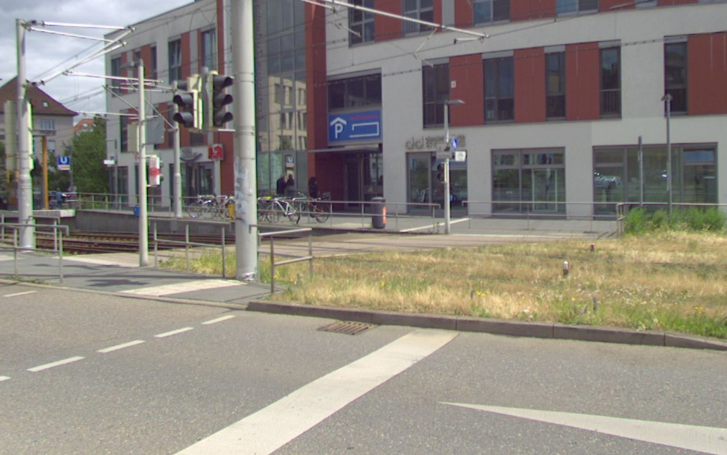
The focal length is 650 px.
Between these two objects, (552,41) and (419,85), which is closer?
(552,41)

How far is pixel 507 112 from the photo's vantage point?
2619 cm

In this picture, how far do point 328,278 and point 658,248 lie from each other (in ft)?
28.8

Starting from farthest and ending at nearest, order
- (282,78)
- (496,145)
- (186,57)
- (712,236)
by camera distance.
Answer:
(186,57), (282,78), (496,145), (712,236)

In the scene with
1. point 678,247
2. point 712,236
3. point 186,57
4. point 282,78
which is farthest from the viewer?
point 186,57

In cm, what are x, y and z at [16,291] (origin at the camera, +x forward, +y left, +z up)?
(1021, 533, -95)

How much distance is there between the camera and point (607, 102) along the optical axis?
80.6 ft

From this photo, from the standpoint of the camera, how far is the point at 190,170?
41106mm

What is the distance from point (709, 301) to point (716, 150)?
1779cm

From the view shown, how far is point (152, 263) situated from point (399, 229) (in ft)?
32.5

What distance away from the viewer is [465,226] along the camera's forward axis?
23.6 m

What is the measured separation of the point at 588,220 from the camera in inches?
985

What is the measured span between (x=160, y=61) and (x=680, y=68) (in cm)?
3147

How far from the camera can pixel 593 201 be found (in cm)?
2492

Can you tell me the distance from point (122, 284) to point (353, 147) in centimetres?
2076

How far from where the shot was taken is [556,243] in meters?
16.1

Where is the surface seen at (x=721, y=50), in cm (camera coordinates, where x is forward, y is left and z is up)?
(2296, -1298, 623)

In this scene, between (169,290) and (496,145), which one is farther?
(496,145)

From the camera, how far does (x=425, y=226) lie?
23.8 m

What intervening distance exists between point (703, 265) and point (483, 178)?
15370 millimetres

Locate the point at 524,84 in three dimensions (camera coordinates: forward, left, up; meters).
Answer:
(25.66, -6.45, 5.57)

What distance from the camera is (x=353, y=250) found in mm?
16316

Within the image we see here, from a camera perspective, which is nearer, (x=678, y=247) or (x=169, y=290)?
(x=169, y=290)
